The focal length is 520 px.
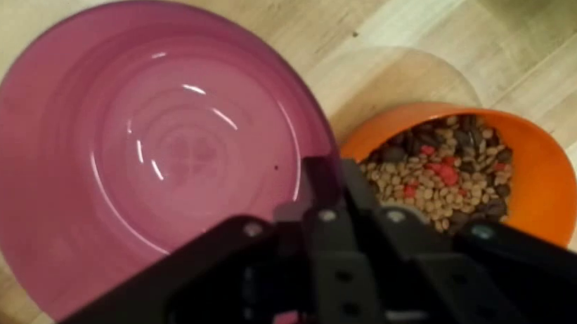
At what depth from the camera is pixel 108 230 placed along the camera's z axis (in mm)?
210

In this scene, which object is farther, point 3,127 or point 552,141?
point 552,141

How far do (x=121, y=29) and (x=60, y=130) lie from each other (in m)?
0.047

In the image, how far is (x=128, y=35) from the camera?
181 millimetres

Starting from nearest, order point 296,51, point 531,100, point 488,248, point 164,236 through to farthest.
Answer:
1. point 488,248
2. point 164,236
3. point 296,51
4. point 531,100

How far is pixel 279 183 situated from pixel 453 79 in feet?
0.381

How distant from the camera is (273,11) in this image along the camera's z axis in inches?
9.51

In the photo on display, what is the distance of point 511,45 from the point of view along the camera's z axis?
267 millimetres

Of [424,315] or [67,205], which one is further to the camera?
[67,205]

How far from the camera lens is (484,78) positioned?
272 mm

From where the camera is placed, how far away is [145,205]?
21.5cm

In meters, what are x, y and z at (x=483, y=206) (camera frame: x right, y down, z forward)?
(0.100, 0.023, 0.281)

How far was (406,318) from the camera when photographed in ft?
0.324

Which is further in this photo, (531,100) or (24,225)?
(531,100)

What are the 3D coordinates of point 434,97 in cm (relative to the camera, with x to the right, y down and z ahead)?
(7.5, -3.4, 27.3)

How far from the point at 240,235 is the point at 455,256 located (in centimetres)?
4.5

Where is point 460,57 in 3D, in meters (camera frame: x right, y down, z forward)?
(0.086, -0.053, 0.265)

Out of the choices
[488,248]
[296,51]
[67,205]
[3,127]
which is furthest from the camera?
[296,51]

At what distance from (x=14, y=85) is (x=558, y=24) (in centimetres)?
25.1

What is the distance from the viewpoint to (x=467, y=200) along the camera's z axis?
0.277m

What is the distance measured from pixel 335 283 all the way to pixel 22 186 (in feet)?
0.475

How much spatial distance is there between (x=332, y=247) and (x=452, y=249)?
2.9 cm

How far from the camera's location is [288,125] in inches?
7.92
